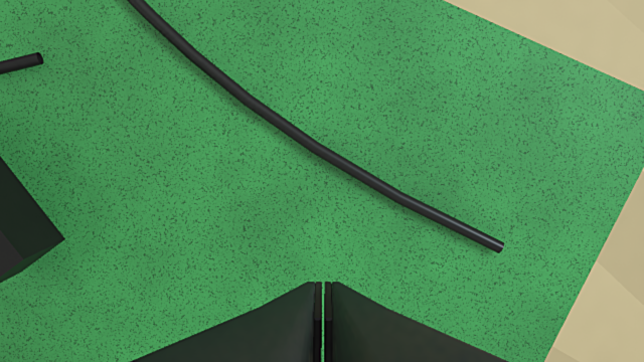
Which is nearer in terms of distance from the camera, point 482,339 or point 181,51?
point 181,51

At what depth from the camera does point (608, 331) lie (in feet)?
1.116

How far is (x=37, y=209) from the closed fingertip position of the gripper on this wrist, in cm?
24.3

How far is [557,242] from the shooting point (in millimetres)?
334

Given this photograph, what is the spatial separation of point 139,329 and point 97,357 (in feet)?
0.102

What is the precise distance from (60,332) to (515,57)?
11.93 inches

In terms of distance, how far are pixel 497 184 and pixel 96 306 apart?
241 millimetres

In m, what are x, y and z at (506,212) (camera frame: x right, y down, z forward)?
(0.104, 0.018, 0.332)

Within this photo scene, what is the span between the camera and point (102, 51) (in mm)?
326

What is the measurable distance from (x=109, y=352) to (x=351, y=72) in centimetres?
21.5

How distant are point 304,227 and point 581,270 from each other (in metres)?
0.159

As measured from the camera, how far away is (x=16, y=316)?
1.133 feet

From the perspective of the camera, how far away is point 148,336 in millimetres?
345

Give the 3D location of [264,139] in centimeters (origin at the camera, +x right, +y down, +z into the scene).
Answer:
(-3.2, -2.3, 33.0)

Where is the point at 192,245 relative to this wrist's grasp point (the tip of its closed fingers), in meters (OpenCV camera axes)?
(-0.074, 0.004, 0.187)

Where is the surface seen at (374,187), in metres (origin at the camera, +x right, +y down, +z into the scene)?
(0.029, 0.004, 0.326)

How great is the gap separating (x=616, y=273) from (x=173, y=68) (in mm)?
275

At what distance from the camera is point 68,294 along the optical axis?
13.51 inches

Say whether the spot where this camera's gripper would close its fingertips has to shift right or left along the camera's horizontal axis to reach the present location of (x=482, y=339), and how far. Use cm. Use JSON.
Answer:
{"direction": "right", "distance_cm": 9.3}

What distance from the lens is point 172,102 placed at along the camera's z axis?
0.329 m

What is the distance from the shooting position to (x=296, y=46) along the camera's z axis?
324 millimetres

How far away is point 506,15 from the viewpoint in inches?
12.61
